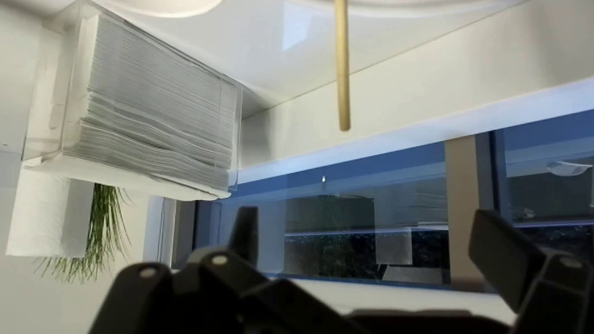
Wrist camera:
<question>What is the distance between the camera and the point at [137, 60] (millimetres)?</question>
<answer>Roughly 497 millimetres.</answer>
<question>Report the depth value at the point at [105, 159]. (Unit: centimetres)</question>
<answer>I'd say 44.9 centimetres.</answer>
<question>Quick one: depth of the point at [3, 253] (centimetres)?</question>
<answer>About 107.7 centimetres.</answer>
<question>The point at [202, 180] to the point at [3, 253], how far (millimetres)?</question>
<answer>roughly 874 millimetres</answer>
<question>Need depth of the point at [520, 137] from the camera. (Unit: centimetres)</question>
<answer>Somewhere near 60.3 centimetres.</answer>
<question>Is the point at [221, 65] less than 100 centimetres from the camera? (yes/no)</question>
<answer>Yes</answer>
